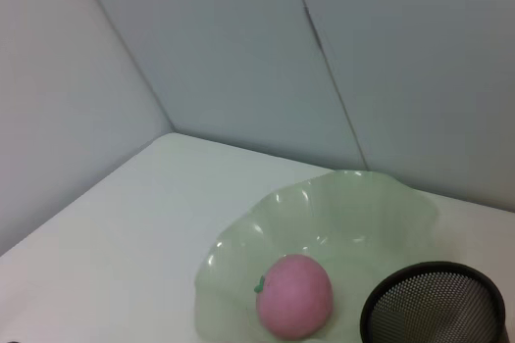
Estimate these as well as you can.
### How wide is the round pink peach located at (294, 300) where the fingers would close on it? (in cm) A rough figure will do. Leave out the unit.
6

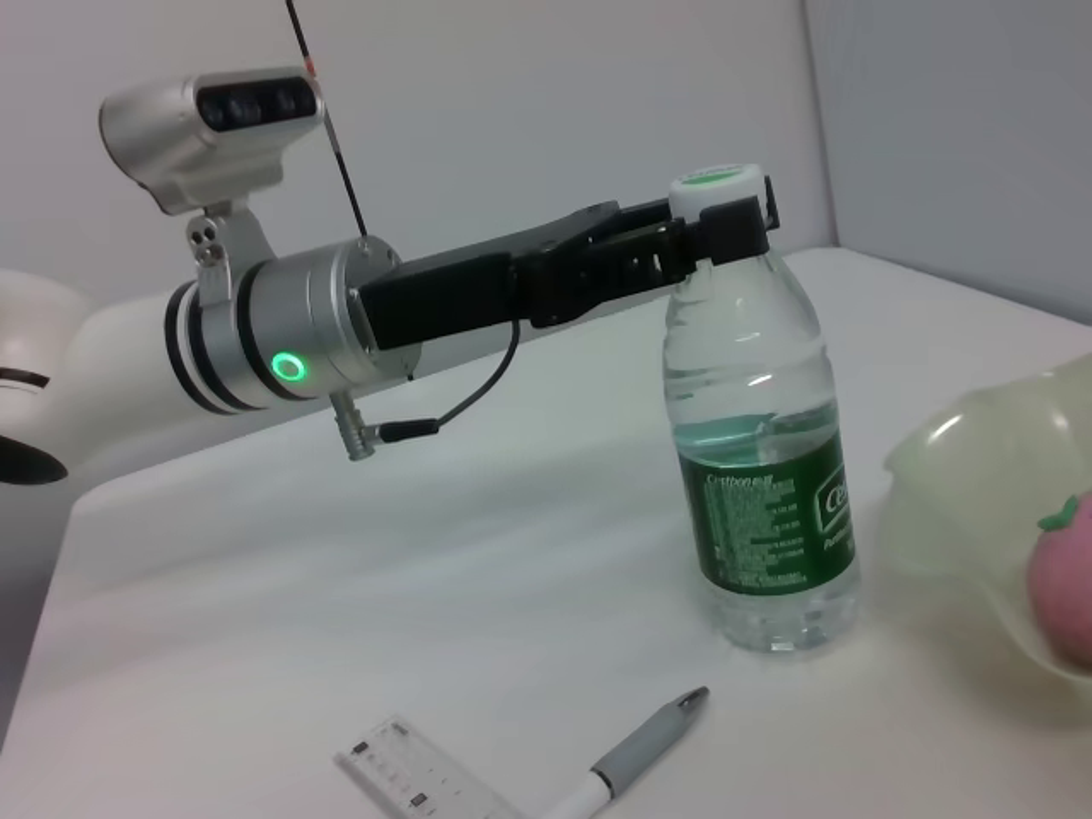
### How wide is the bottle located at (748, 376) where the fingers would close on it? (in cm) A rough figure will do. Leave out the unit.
6

